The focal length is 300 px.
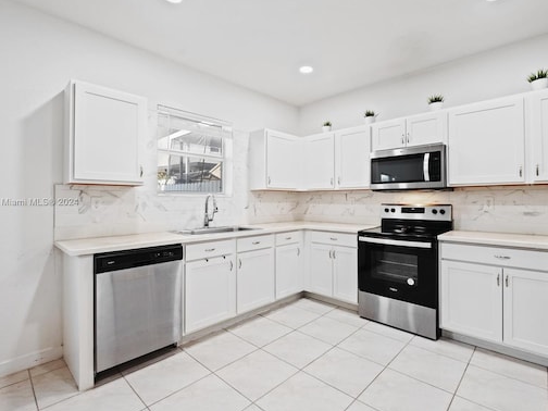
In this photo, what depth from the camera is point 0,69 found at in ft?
7.53

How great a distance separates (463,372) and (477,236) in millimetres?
1123

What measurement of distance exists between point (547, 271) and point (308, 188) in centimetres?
266

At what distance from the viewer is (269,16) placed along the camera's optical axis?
2.49 metres

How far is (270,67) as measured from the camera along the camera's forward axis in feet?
11.3

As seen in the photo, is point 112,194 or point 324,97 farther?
point 324,97

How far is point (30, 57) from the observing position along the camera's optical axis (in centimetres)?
242

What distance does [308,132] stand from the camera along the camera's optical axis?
4739 mm

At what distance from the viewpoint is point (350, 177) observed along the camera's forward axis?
146 inches

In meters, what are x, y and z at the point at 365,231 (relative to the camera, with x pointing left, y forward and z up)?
(-0.98, 3.16, -0.27)

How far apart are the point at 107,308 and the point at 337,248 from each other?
229cm

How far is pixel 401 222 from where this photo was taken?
339 centimetres

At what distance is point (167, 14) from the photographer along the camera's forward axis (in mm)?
2480

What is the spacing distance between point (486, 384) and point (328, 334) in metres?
1.25

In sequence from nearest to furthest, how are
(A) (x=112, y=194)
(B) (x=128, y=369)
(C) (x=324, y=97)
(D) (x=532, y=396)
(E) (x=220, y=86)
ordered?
1. (D) (x=532, y=396)
2. (B) (x=128, y=369)
3. (A) (x=112, y=194)
4. (E) (x=220, y=86)
5. (C) (x=324, y=97)

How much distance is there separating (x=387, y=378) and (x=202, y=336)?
5.38 feet

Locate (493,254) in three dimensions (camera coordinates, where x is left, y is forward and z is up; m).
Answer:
(-1.79, 2.38, -0.40)

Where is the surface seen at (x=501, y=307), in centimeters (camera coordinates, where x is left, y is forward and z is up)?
(-183, 235, -82)

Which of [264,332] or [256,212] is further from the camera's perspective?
[256,212]

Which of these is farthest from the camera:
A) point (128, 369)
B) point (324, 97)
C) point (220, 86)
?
point (324, 97)

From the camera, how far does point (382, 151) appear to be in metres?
3.26

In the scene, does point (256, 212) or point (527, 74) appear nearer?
point (527, 74)

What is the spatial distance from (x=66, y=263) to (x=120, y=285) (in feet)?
1.82
